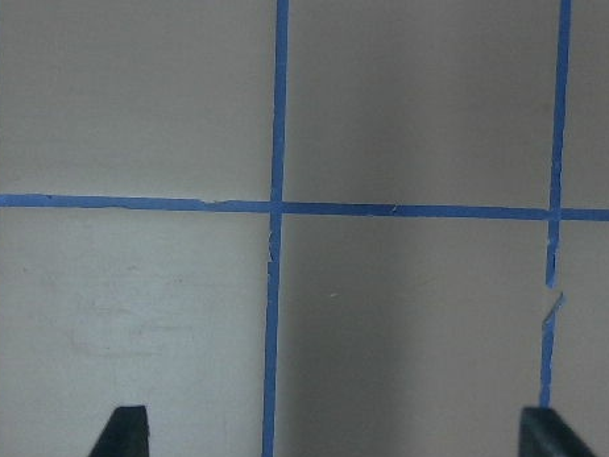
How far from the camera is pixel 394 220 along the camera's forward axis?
1.721ft

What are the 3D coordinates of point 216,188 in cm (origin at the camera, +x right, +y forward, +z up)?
(-7.4, 51.1, 3.3)

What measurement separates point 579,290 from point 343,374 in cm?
21.7

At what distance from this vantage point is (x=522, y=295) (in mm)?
538

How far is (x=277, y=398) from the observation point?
1.734ft

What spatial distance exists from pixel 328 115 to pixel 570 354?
0.296m

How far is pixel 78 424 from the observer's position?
1.695 feet

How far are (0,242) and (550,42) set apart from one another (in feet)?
1.617

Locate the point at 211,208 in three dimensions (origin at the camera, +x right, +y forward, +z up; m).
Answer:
(-0.078, 0.511, 0.017)

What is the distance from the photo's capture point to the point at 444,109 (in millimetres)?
521

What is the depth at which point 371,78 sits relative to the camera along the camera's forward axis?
514 millimetres

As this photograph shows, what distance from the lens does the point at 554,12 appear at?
521 millimetres

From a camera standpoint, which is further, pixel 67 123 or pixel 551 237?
pixel 551 237

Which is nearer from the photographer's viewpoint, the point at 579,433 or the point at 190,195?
the point at 190,195

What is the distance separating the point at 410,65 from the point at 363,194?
0.116 metres

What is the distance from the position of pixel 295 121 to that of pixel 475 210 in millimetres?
171

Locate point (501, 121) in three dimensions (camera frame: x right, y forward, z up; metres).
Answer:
(0.168, 0.525, 0.091)

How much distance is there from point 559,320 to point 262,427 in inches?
10.72

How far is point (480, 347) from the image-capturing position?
0.539m

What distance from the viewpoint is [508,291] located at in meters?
0.537
